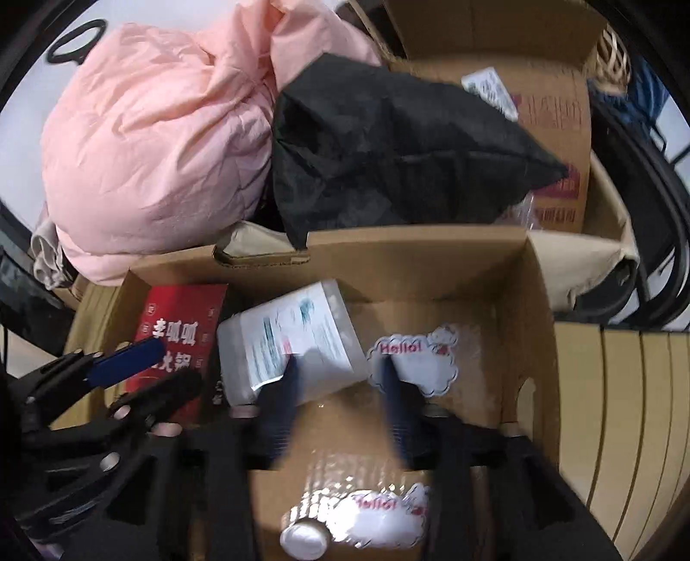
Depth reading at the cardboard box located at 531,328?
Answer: roughly 10.7 centimeters
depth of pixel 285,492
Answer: roughly 13.8 centimeters
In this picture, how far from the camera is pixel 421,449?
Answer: roughly 6.6 centimeters
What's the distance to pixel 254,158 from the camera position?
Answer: roughly 19.0 centimeters
